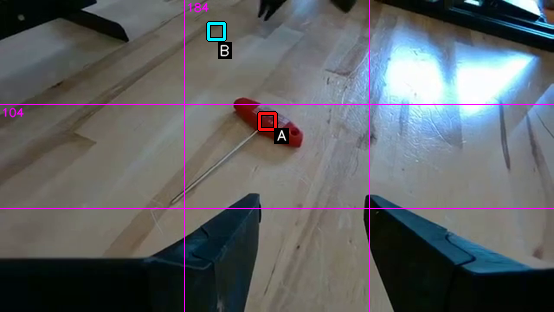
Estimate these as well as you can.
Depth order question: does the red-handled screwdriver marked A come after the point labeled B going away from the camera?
Nope.

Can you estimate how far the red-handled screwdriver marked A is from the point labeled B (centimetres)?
20.4

